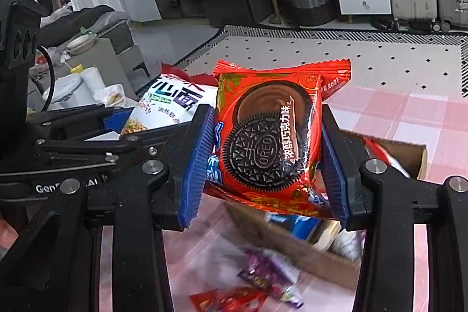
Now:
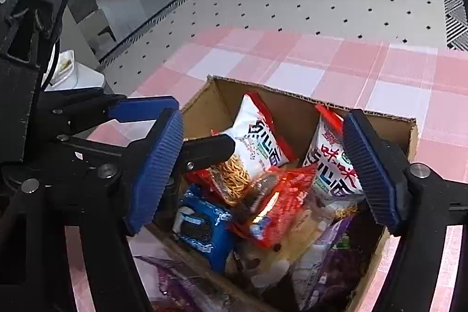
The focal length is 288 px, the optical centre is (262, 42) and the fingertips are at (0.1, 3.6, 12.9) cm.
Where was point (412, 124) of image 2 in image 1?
[422, 149]
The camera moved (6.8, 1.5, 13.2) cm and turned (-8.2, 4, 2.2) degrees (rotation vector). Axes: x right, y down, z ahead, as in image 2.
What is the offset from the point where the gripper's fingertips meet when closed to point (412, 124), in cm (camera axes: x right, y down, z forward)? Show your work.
Match in image 1: (422, 149)
Lens distortion: too large to triangulate
Depth by eye: about 19.7 cm
Right of the camera: about 11.7 cm
Down from the camera: about 6.4 cm
From the fingertips = (right, down, depth) - fingertips = (11.7, 6.4, 19.7) - (0.1, 3.6, 12.9) = (11.6, 2.8, 6.8) cm
Is that point where the fingertips would close? no
